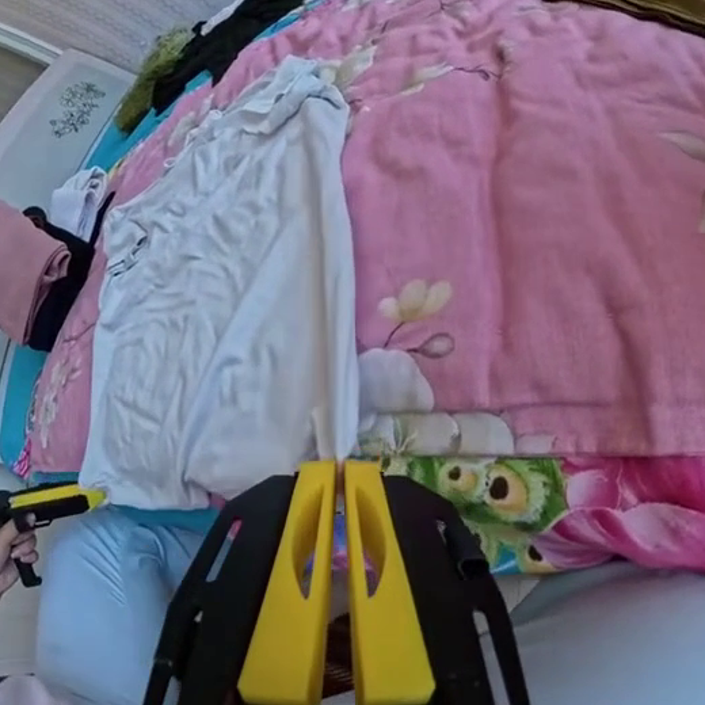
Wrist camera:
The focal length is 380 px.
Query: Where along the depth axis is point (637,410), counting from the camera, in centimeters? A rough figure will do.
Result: 16 cm.
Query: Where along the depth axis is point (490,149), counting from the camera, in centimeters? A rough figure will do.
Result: 28 cm.
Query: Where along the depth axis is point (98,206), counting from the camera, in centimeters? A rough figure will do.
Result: 90 cm.
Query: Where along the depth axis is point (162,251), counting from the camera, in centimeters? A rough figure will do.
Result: 54 cm.
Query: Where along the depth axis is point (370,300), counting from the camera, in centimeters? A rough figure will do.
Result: 27 cm.
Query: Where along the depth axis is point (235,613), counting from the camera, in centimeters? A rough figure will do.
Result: 6 cm.
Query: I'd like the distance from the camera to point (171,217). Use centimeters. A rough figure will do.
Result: 58 cm.
